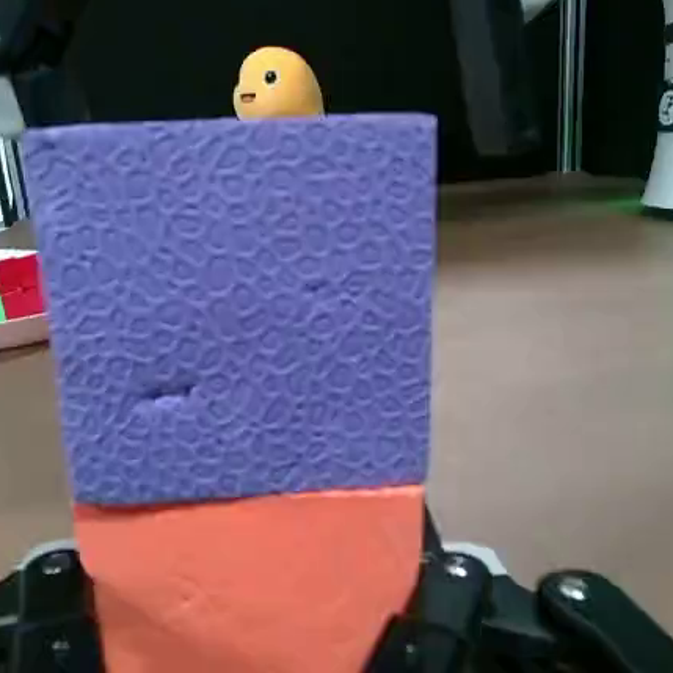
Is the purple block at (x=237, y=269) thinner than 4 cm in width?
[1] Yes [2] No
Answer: 2
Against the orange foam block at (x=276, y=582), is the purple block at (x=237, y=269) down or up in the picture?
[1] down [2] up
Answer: 2
